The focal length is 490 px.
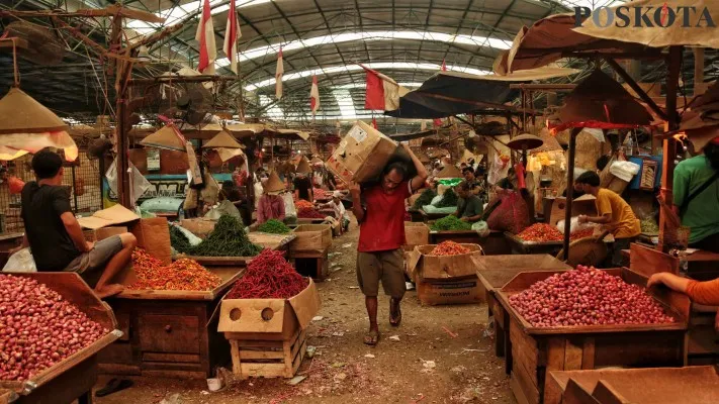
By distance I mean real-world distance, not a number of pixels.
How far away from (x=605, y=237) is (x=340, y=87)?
95.3 ft

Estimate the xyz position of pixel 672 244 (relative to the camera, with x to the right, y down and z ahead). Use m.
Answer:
(2.30, 0.31, 3.59)

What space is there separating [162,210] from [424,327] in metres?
8.65

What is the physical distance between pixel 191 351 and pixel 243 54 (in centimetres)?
1861

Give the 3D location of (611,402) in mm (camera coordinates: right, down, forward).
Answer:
(1035, 825, 2012)

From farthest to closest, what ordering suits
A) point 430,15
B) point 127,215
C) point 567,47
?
point 430,15 → point 127,215 → point 567,47

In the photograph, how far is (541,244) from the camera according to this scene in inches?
261

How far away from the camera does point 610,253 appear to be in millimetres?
6281

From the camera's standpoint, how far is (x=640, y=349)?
10.0 feet

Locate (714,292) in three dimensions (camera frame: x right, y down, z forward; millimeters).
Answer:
(1901, 485, 2621)

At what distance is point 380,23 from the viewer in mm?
20172

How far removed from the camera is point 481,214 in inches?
333

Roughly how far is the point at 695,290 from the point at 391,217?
283cm

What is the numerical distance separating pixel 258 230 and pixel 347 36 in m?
16.5

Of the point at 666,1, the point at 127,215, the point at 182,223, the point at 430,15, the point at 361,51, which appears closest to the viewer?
the point at 666,1

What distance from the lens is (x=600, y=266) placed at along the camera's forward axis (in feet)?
20.7

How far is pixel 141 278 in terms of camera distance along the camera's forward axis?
175 inches

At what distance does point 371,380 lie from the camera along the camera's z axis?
4.26m

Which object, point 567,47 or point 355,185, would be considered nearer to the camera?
point 567,47

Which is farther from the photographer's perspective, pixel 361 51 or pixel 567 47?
pixel 361 51

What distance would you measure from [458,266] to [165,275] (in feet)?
11.7

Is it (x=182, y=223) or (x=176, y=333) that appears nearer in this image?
(x=176, y=333)

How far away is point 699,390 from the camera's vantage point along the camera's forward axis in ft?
8.34
